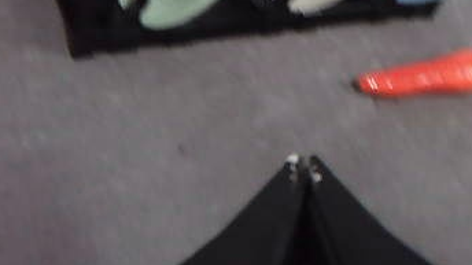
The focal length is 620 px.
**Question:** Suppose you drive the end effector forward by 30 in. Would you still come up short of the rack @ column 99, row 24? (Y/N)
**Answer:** N.

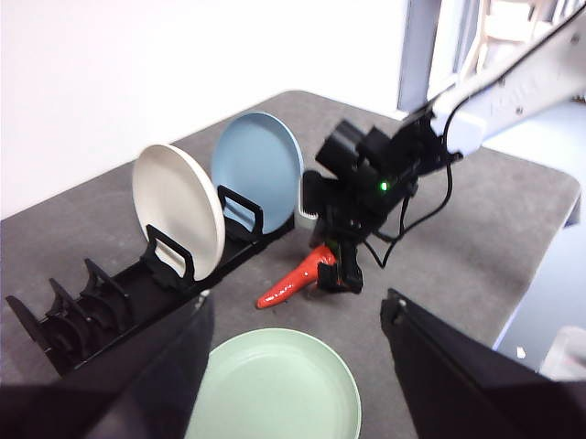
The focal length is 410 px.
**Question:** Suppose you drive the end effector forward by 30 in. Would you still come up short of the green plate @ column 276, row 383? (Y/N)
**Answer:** N.

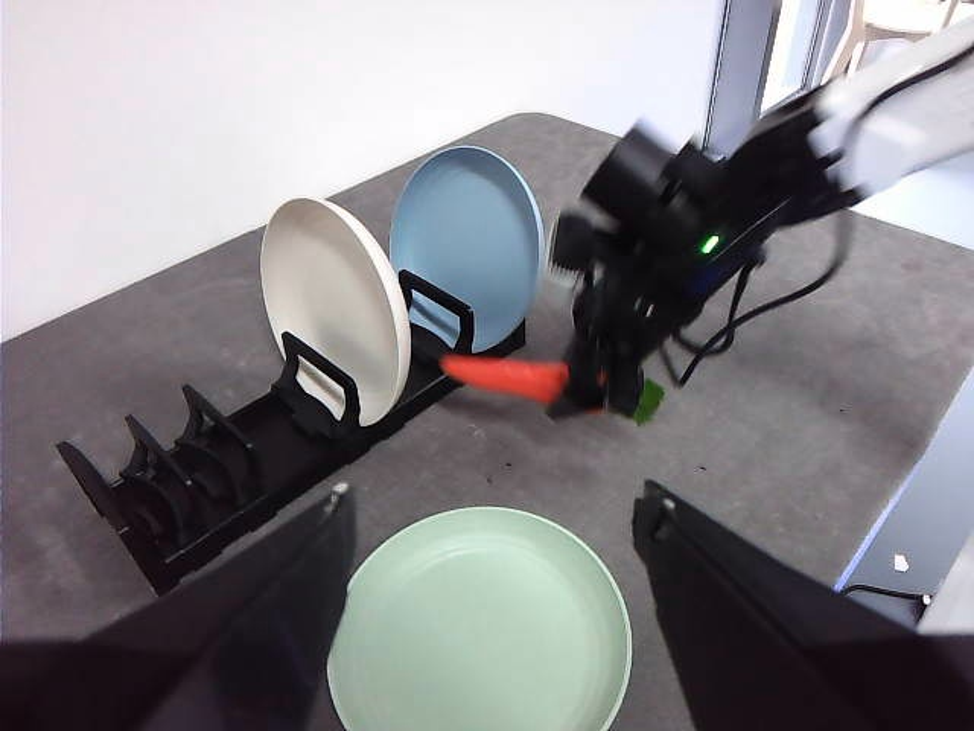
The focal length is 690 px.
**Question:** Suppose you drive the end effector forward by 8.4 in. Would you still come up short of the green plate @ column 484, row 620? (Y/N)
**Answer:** Y.

